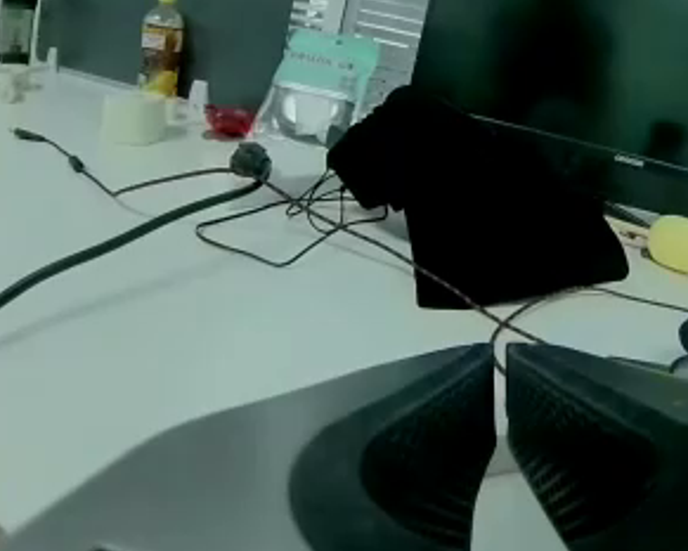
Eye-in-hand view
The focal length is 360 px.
The z-distance from the camera to the surface at (384, 22) is 0.499 metres.
The photo places the surface at (303, 76) at a depth of 0.543 metres.
As far as I can tell, the surface at (403, 313) is 0.250 metres from the camera.
Of the surface at (611, 367) and the surface at (216, 322), the more remote from the camera is the surface at (216, 322).
Seen from the camera, the surface at (183, 119) lies at a depth of 0.587 metres.
In camera coordinates, the surface at (329, 405) has a depth of 0.079 metres.
The distance from the surface at (303, 76) to the surface at (611, 367) is 0.594 metres.
